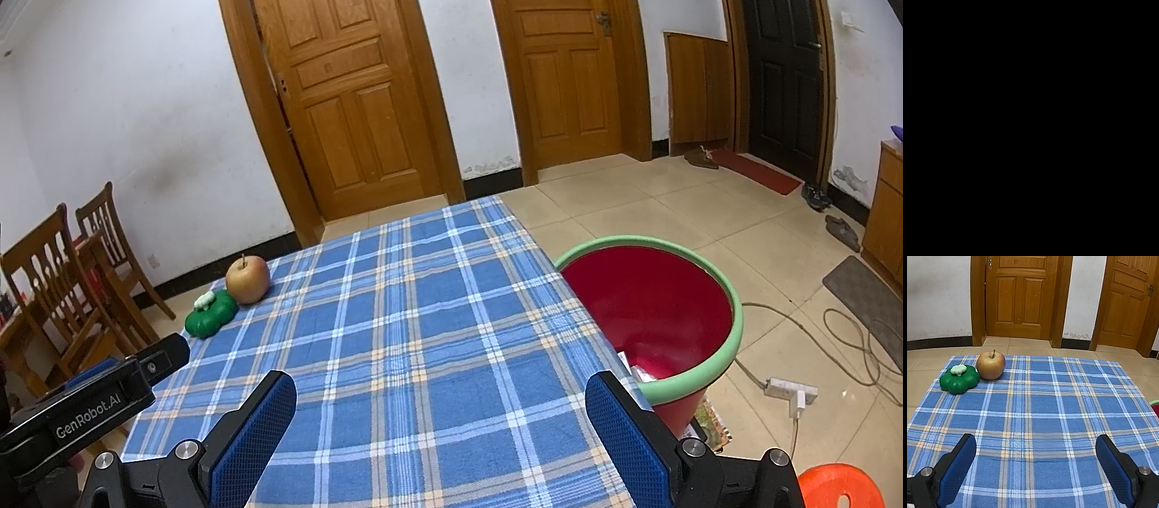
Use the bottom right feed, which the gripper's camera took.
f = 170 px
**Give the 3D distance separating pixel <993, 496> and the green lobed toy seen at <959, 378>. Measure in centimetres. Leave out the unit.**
25.5

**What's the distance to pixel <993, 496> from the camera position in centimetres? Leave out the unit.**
18.8

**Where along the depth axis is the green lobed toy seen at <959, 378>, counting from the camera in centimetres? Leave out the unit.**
35.5

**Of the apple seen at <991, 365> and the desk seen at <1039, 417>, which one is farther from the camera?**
apple

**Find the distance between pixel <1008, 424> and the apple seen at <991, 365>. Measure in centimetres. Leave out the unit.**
14.3

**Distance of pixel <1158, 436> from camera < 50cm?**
yes

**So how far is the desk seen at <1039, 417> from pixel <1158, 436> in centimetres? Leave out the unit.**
26.2

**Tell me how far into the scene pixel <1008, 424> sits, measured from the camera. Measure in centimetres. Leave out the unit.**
29.8

